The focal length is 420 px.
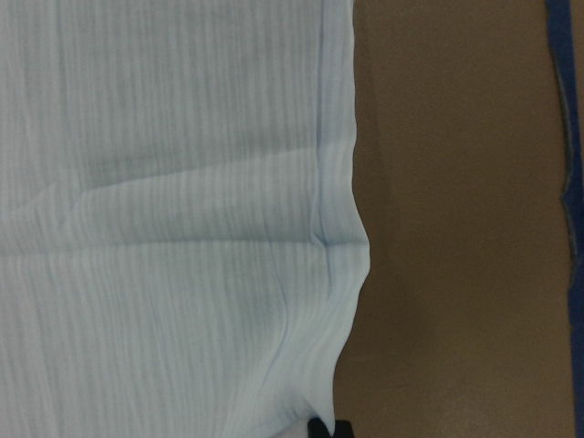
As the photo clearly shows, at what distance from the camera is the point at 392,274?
18.7 centimetres

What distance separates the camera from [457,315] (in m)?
0.186

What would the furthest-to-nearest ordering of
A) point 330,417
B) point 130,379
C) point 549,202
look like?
point 130,379 → point 549,202 → point 330,417

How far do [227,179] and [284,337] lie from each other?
76 millimetres

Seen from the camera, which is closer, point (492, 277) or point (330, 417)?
point (330, 417)

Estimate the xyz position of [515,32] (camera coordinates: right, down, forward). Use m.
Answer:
(0.092, -0.077, 0.175)

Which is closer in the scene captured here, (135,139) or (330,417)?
(330,417)

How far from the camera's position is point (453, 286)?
0.608 ft

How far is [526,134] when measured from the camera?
0.178m

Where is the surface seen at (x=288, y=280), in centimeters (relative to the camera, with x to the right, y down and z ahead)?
(-0.2, 2.8, 19.0)

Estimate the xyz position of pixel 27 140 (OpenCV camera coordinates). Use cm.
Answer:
(-12.4, -3.6, 19.7)

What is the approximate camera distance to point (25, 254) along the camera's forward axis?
0.201 m

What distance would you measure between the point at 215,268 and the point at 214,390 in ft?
0.190

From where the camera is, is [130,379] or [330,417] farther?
[130,379]

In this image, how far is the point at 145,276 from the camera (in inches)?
7.71

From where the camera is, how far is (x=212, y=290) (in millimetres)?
194

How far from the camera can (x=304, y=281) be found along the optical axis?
189 mm

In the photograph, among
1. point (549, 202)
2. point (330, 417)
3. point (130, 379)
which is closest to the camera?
point (330, 417)

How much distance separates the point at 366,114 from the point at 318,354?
10.7 centimetres

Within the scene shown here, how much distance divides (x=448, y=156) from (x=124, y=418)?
19.4cm

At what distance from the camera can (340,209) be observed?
186mm

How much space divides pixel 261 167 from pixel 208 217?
3.3 cm
